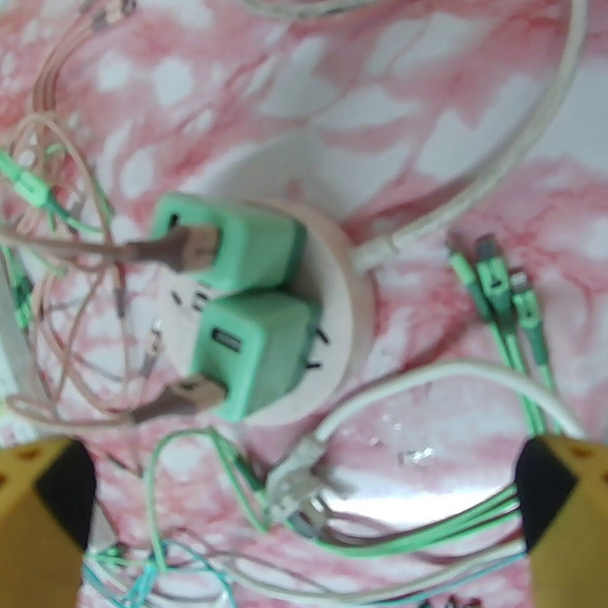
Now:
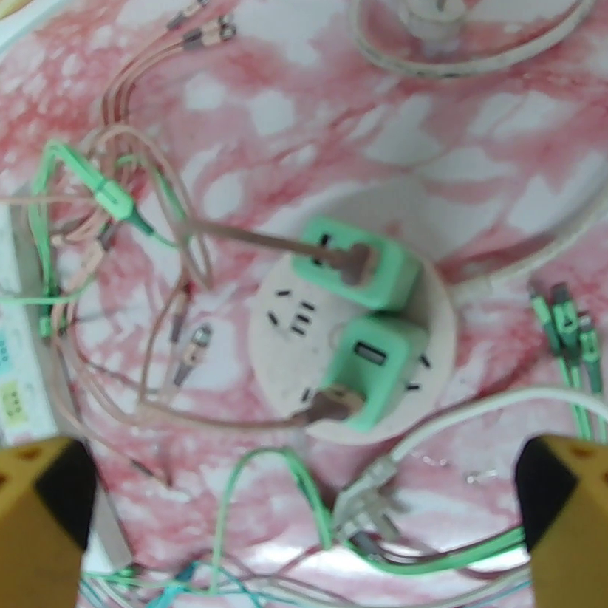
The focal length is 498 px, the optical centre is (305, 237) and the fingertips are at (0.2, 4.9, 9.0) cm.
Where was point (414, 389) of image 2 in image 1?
[315, 367]
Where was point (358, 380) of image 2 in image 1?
[219, 368]
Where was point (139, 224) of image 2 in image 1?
[58, 210]
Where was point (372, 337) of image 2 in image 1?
[226, 322]
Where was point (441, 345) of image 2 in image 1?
[338, 317]
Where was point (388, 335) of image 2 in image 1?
[240, 319]
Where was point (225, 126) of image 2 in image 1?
[133, 102]
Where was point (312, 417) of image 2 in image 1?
[155, 412]
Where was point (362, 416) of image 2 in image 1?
[228, 406]
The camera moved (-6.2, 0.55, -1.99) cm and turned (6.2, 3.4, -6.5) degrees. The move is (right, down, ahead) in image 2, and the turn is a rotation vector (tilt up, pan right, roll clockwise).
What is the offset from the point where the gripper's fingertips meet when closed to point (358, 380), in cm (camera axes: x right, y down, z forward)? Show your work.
Same point in image 1: (219, 368)
Lens distortion: small
Without the rotation = (219, 368) rotated by (-6.2, -3.4, 6.5) degrees = (167, 417)
Disparity in x = 167 - 358 = -191 px
Pixels from centre = 167 - 305 = -138 px
Depth = (focal length * move right - pixels from centre * move ahead) / disparity = (498 * (-6.2) - (-138) * (-1.99)) / (-191) = (-3087.6 - 274.62) / (-191) = -3362.22 / (-191) = 17.6 cm
Right of the camera = (x - centre x) * depth / focal length = (358 - 305) * 17.6 / 498 = 1.9 cm
Down from the camera = (y - centre y) * depth / focal length = (380 - 237) * 17.6 / 498 = 5.1 cm
From the fingertips = (right, down, depth) - fingertips = (1.9, 5.1, 17.6) - (0.2, 4.9, 9.0) = (1.7, 0.2, 8.6) cm
If I closed now, would that point be between the fingertips? no
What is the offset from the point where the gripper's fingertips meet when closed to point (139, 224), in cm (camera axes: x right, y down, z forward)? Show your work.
Same point in image 1: (58, 210)
Lens distortion: too large to triangulate
Depth ~ 27.6 cm
Right of the camera ~ -9.6 cm
Down from the camera ~ -0.7 cm
From the fingertips = (right, down, depth) - fingertips = (-9.6, -0.7, 27.6) - (0.2, 4.9, 9.0) = (-9.8, -5.6, 18.6) cm
If I closed now, would that point be between the fingertips? no
